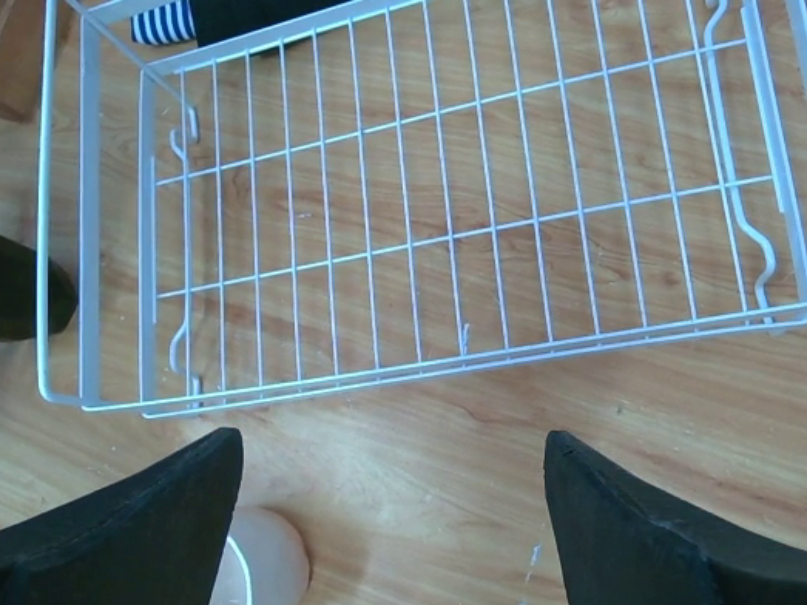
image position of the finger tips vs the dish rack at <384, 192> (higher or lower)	Lower
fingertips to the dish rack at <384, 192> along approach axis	11.6 inches
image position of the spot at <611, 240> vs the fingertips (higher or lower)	Higher
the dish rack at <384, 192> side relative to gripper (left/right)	Left
